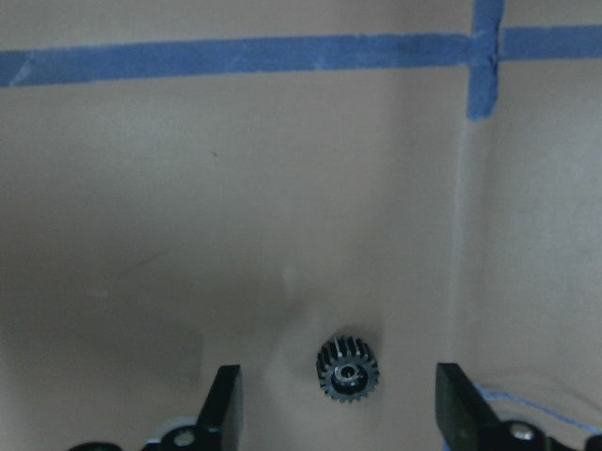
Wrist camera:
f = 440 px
narrower than 1.1 cm, the bearing gear? True or false?
False.
Please report the distance between the lens and the bearing gear. Round it. Tell me briefly.
The depth is 16 cm.
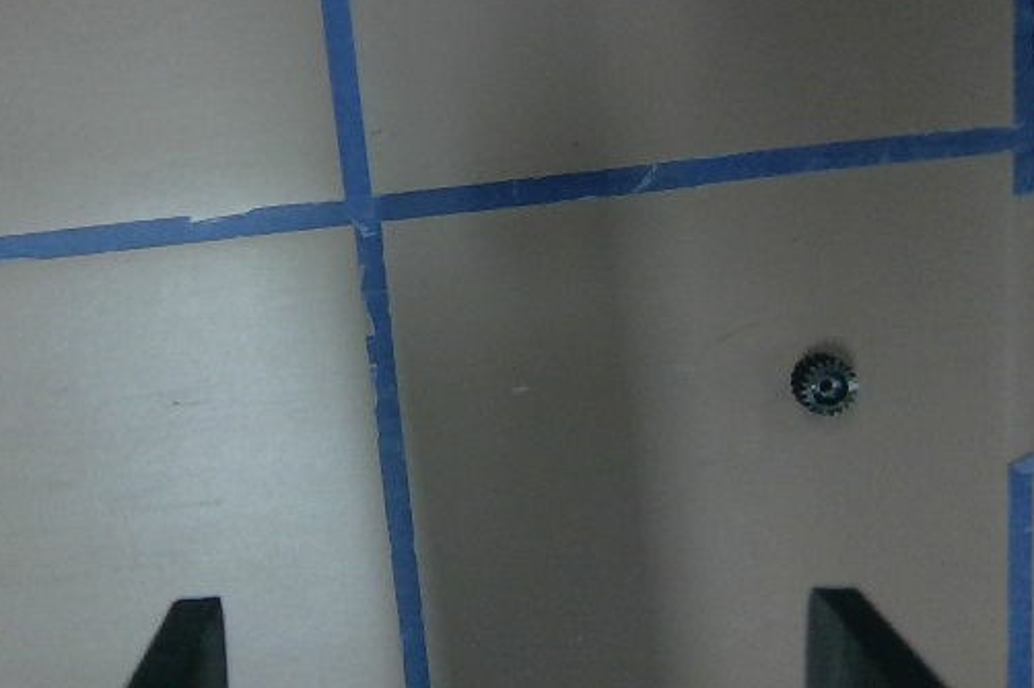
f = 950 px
narrower than 1 cm, the small black bearing gear? True or false?
False.
Please report the distance between the lens and the small black bearing gear. Round it. Tell me briefly.
The depth is 36 cm.
